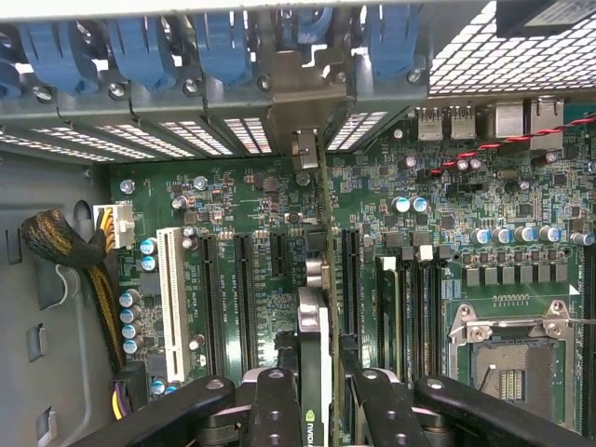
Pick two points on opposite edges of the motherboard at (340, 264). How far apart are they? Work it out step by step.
Actual size ≈ 27.5 cm
Endpoints: (118, 251), (583, 279)
Size in pixels = √((583 − 118)² + (279 − 251)²) = 466 px
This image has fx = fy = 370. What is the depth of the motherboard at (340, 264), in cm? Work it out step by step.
Distance = focal length × actual size ÷ size in pixels = 370 × 27.5 ÷ 466 = 21.8 cm
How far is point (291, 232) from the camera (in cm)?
21.2
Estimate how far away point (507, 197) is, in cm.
21.2
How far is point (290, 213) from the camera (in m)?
0.211
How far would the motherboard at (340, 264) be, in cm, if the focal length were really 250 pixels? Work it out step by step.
Distance = focal length × actual size ÷ size in pixels = 250 × 27.5 ÷ 466 = 14.8 cm
